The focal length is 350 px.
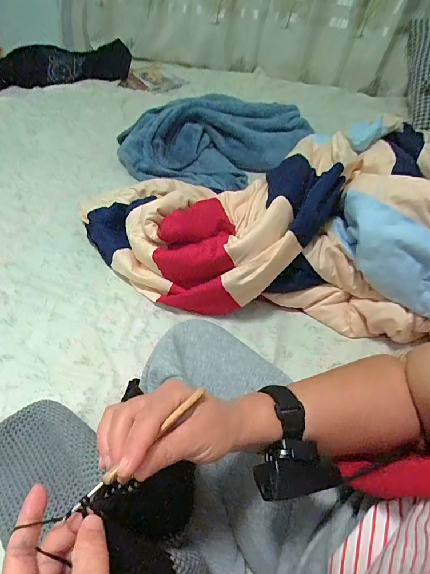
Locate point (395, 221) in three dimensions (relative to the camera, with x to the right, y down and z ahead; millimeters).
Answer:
(269, -94, 577)

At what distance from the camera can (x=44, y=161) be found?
1.025 meters

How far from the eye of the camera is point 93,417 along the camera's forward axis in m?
0.498

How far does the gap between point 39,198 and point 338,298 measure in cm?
74.5

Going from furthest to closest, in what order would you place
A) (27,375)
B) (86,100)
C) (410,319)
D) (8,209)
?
(86,100), (8,209), (410,319), (27,375)

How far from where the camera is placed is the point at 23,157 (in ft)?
3.334

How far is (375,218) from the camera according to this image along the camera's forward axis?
58.3cm

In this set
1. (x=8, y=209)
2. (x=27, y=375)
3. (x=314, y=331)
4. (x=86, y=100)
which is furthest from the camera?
(x=86, y=100)

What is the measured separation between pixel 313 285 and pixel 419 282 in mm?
163

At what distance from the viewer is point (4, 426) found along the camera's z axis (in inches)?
17.65

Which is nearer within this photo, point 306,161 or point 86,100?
point 306,161

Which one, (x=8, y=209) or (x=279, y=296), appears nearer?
(x=279, y=296)

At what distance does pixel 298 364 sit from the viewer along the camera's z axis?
636 millimetres

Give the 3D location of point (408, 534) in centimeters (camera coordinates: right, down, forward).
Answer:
(13.2, 17.0, 23.3)

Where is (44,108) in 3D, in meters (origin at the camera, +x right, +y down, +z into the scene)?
(-0.577, -0.594, 1.197)

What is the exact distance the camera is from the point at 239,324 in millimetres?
664

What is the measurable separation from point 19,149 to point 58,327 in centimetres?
71.5

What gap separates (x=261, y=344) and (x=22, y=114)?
1.124m

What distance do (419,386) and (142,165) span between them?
34.08 inches

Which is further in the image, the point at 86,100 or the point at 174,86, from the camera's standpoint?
the point at 174,86

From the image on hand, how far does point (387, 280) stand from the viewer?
61.3 cm

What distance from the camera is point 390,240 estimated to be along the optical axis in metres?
0.580

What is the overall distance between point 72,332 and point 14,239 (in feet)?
0.998
